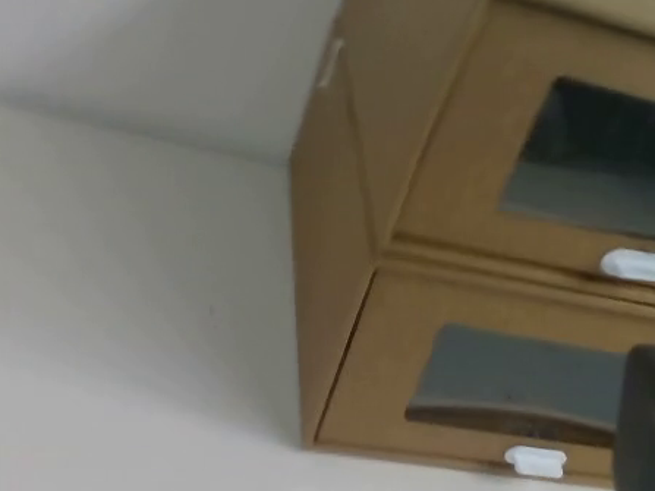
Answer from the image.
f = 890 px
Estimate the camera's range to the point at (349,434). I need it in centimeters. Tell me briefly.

Seen from the camera, the point at (349,434) lies at a depth of 53.1 cm.

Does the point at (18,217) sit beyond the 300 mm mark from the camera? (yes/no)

Yes.

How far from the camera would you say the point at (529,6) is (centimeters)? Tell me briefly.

The camera sees the point at (529,6) at a depth of 38.7 cm.

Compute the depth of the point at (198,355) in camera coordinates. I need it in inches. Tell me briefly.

In this image, the depth of the point at (198,355) is roughly 23.1 in.

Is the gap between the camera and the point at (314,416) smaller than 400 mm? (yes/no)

No.

